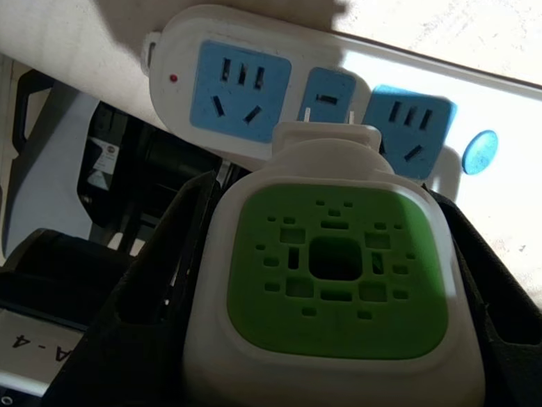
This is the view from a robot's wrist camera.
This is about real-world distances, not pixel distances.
The spot at (410, 340) lies at a distance from the spot at (433, 141) of about 0.14 metres.
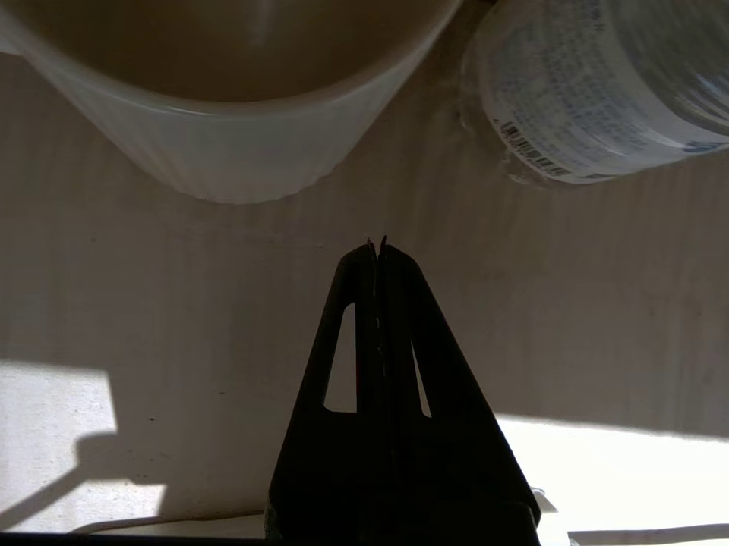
The spot at (159, 362) lies at a distance from the spot at (546, 274) of about 0.16 metres.
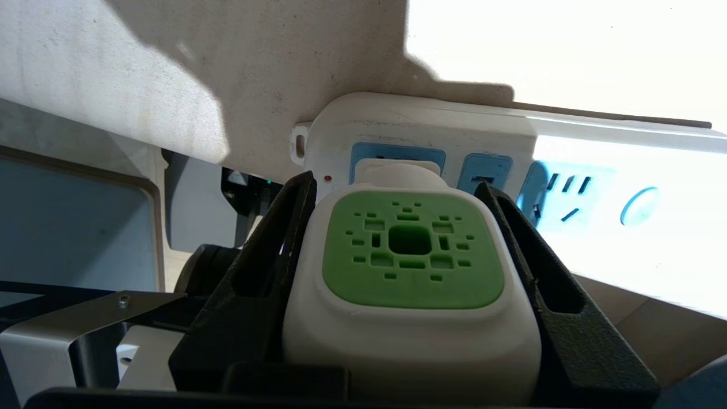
The spot at (452, 76) lies at a distance from the power strip at (431, 135) of about 0.03 metres.
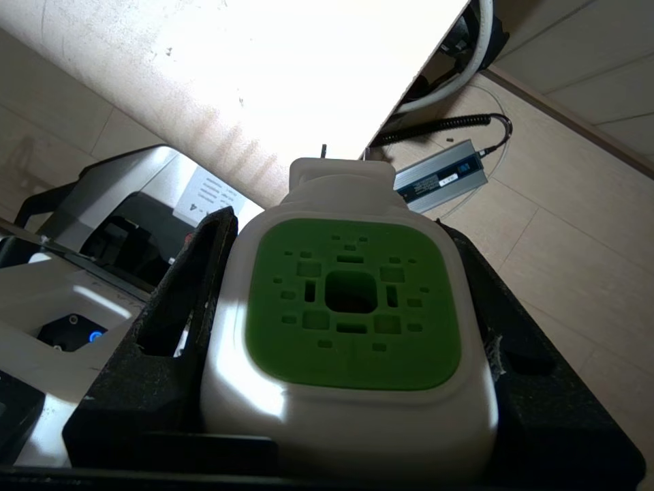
The power adapter at (440, 179) lies at a distance from the spot at (572, 200) of about 0.32 metres.
